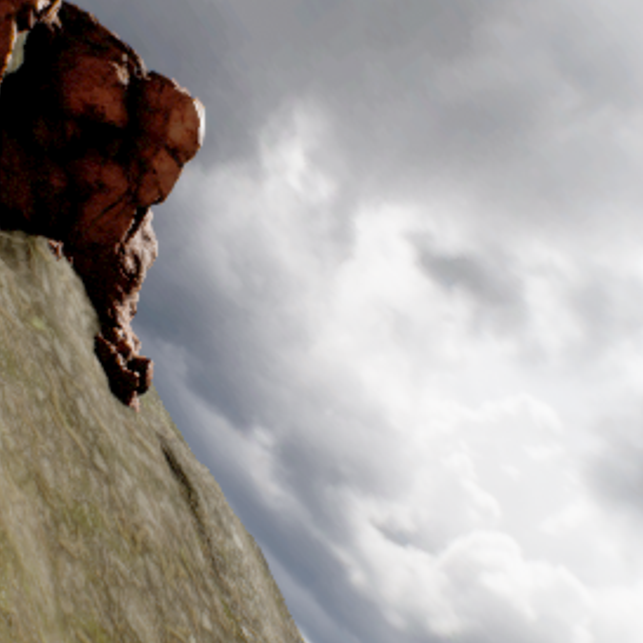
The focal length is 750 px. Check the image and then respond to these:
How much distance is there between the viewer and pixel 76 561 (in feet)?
56.9

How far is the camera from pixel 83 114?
2680 centimetres

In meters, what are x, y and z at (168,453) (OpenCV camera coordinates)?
(-11.09, 9.07, 52.00)

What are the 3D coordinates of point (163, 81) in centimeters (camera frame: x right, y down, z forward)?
(-665, -988, 2971)

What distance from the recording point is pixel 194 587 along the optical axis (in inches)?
953

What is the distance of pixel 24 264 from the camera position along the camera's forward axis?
22774mm

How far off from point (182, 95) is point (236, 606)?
29.3m

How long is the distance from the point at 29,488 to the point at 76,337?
9.57 meters

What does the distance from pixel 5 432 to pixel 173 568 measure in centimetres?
929

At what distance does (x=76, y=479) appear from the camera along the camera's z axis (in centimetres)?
1952

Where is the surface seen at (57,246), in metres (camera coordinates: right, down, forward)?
(-9.61, -2.73, 25.80)

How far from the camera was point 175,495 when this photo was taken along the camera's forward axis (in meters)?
27.5

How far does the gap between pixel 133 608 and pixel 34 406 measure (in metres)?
5.79

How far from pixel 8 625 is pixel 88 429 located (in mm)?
11009

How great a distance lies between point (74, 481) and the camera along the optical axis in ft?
63.3

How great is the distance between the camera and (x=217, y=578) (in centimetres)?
4435

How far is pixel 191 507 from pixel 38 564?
1394 inches

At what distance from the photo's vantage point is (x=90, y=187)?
27.2 m
